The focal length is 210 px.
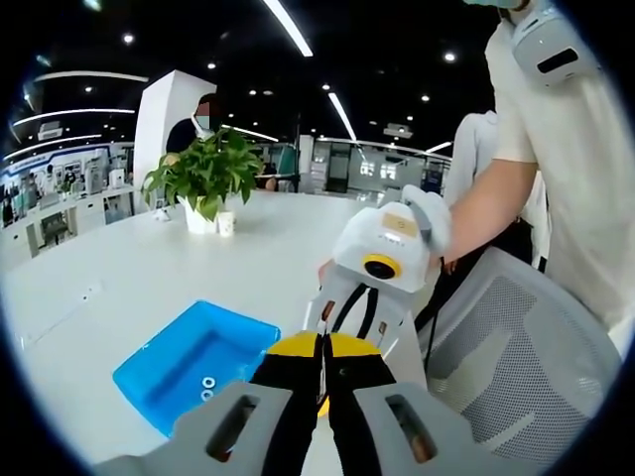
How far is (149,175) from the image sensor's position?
0.466m

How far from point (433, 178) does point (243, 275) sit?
5.455 metres

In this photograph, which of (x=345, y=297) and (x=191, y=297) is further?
(x=191, y=297)

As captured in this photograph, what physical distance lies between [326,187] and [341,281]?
5.001m

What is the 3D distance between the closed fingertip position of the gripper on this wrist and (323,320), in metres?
0.054

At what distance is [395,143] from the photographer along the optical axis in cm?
455.4

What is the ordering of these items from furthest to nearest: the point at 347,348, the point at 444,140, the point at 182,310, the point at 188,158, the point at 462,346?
the point at 444,140 → the point at 188,158 → the point at 182,310 → the point at 462,346 → the point at 347,348

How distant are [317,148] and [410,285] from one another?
16.743 feet

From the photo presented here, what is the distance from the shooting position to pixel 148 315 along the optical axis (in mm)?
231

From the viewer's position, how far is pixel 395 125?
4295mm

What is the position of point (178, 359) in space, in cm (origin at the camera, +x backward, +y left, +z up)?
(-17.2, 16.6, -13.9)

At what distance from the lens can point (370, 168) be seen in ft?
15.631

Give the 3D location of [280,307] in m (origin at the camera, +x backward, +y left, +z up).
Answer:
(-0.322, 0.066, -0.109)

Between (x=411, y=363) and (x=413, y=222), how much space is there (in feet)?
0.635

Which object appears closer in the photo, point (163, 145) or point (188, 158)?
point (188, 158)

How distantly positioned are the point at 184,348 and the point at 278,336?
0.122m

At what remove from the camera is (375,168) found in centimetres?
475.5

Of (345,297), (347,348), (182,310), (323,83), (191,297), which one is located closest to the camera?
(347,348)

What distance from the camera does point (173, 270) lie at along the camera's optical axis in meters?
0.373

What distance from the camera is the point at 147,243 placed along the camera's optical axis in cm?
47.6

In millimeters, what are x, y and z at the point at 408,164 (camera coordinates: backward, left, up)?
(-4642, -2159, 1877)

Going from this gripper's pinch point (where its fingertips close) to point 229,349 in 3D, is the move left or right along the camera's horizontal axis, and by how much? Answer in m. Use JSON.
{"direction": "left", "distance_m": 0.117}

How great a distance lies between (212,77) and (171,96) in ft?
3.197

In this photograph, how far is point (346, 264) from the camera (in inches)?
6.47

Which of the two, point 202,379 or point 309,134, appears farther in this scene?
point 309,134

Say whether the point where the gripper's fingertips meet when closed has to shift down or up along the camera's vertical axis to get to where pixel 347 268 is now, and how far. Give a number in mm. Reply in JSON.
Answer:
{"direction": "up", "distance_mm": 36}

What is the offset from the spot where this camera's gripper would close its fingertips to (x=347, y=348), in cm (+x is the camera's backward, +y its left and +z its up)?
(2.6, -0.9, 0.7)
